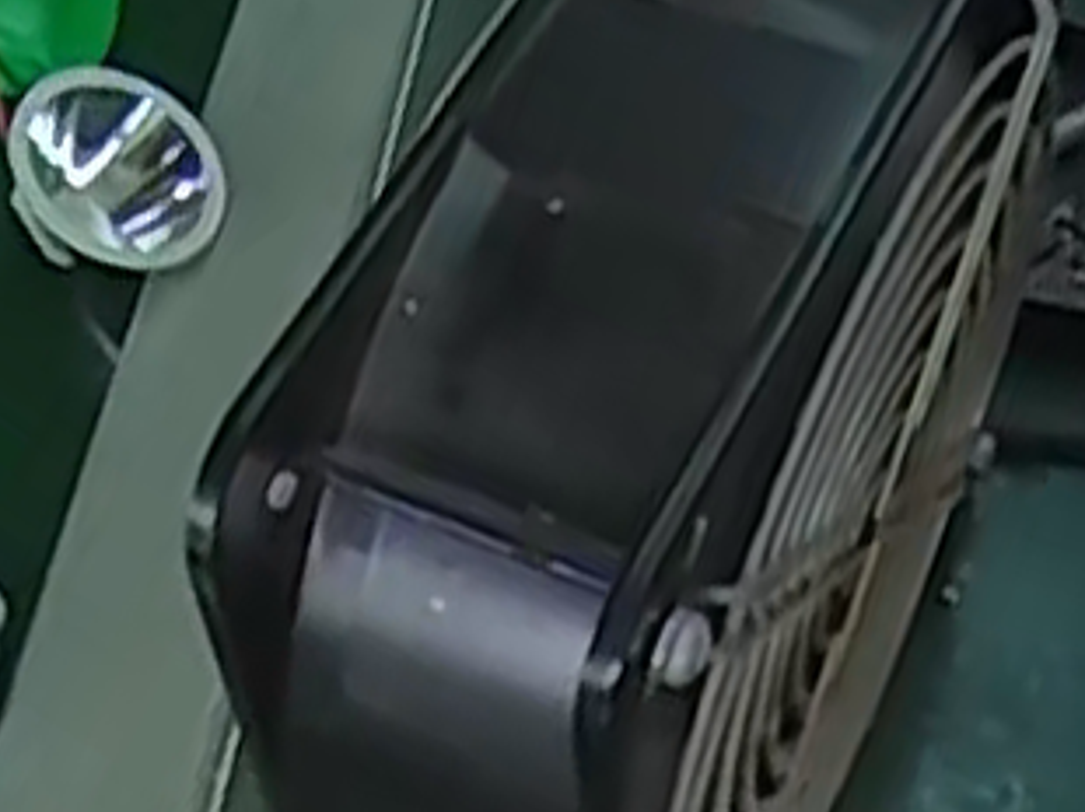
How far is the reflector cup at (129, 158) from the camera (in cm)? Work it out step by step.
Edge pixels: (8, 169), (224, 169)
Real size ≈ 4.2 cm
Size in pixels = 224 − 8 = 216 px
Focal length ≈ 2280 px
Depth = focal length × real size / size in pixels = 2280 × 4.2 / 216 = 44.3 cm
